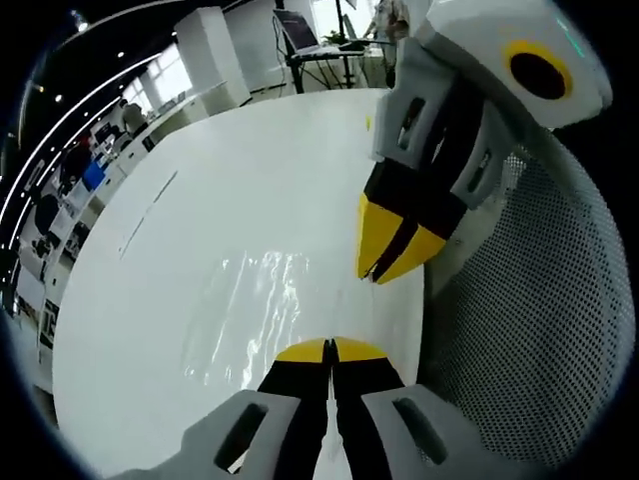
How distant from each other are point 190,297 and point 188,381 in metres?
0.11

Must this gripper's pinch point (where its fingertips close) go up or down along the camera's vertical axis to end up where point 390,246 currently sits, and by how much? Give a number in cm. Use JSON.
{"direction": "up", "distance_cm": 4.7}

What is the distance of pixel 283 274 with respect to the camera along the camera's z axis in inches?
9.11

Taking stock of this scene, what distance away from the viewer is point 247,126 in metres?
0.54

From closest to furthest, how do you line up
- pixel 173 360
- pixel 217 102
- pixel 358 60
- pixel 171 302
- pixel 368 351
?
pixel 368 351 < pixel 173 360 < pixel 171 302 < pixel 358 60 < pixel 217 102

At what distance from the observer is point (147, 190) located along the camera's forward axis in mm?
470

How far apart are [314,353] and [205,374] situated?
7.03 inches

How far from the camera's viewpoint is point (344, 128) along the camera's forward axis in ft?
1.34

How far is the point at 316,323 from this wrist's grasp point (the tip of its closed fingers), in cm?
7.6

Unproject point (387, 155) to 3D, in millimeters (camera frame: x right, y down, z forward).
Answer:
(30, -41, 92)

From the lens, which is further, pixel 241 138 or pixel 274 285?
pixel 241 138

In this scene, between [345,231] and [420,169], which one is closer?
[420,169]

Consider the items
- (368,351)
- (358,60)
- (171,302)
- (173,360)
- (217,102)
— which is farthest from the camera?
(217,102)

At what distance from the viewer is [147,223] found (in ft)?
1.18

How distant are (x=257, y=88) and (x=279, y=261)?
17.373ft

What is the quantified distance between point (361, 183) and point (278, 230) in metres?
0.14

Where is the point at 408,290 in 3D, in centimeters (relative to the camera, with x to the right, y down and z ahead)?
(8.3, 4.9, 19.5)

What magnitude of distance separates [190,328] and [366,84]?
2.04m

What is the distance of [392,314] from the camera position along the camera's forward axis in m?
0.19

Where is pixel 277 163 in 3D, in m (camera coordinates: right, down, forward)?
(-0.089, -0.143, 0.366)

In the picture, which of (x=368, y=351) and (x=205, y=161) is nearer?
(x=368, y=351)

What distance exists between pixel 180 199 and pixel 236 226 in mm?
214

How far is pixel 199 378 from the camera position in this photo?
16.8cm

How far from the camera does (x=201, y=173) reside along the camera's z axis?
418 mm

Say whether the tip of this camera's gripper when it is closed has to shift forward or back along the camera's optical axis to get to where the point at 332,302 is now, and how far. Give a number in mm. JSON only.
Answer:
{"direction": "forward", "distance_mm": 79}

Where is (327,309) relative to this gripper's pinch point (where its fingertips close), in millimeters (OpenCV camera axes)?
(5, 16, 76)

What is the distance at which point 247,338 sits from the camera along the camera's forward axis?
19.3cm
